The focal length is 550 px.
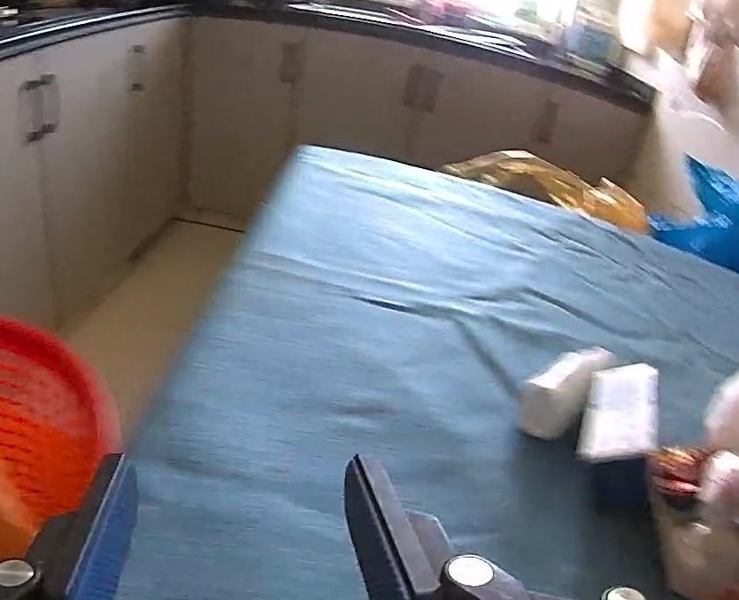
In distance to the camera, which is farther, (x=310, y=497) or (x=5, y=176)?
(x=5, y=176)

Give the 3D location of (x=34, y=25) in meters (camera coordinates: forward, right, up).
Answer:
(0.869, -0.656, 0.595)

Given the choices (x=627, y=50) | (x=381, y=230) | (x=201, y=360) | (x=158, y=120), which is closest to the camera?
(x=201, y=360)

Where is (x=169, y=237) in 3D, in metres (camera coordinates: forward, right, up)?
(1.727, -0.663, 0.215)

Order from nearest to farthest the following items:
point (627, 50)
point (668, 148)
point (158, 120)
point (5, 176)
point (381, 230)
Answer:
point (381, 230), point (5, 176), point (668, 148), point (158, 120), point (627, 50)

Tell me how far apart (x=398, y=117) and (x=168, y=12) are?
0.740m

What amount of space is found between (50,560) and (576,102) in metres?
1.699

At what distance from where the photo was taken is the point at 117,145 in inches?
49.21

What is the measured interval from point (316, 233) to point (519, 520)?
25.7 cm

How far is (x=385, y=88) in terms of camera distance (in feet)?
5.065

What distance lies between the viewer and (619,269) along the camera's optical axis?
1.636ft

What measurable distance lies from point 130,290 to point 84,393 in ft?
4.387

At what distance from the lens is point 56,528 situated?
0.088 meters

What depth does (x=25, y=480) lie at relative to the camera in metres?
0.259

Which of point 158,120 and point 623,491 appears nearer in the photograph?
point 623,491

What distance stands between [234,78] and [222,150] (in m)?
0.255

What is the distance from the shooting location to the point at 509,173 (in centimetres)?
109.7

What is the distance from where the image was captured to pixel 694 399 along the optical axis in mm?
349

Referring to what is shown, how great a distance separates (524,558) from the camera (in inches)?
8.36

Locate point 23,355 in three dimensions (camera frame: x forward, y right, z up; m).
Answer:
(0.242, -0.180, -0.028)

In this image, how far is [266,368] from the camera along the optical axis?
0.896 ft

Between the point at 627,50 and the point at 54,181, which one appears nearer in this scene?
the point at 54,181

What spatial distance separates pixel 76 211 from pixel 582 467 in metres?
1.215
